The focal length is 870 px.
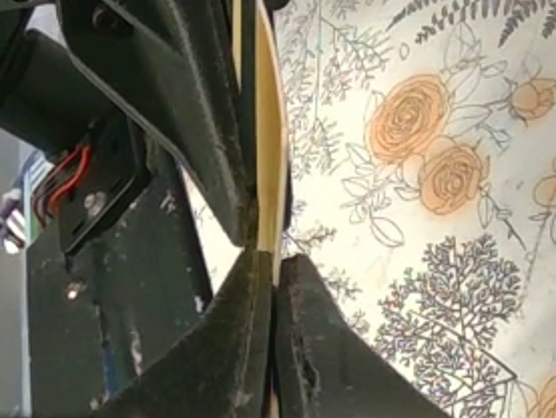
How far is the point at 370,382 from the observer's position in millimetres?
89

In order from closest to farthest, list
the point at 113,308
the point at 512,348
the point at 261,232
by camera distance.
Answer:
the point at 261,232, the point at 512,348, the point at 113,308

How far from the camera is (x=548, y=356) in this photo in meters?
0.246

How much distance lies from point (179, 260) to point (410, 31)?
0.489ft

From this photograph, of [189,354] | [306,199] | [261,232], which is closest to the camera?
[189,354]

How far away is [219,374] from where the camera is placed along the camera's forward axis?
90 mm

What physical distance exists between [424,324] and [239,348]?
193mm

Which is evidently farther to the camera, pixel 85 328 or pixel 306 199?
pixel 85 328

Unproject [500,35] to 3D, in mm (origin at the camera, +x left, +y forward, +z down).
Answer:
(-83, 318, -65)

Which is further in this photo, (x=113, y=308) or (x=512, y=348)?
(x=113, y=308)

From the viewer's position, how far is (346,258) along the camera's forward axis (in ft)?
1.071

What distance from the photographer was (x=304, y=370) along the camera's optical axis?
9.2cm

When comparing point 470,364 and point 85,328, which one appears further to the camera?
point 85,328

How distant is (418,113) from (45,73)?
0.260 meters

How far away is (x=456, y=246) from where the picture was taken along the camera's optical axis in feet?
0.948

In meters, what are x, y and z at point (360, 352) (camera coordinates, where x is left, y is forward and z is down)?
(-0.009, 0.097, 0.016)

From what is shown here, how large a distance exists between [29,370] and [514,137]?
0.293m

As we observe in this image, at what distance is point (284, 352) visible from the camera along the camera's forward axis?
9.8cm

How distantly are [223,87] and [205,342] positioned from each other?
2.80 inches

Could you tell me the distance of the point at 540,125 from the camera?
28.5 cm

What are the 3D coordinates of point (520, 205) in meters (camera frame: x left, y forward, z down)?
(-0.077, 0.276, -0.001)

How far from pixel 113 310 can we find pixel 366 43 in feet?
0.589

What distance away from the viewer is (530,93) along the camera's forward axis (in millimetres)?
294
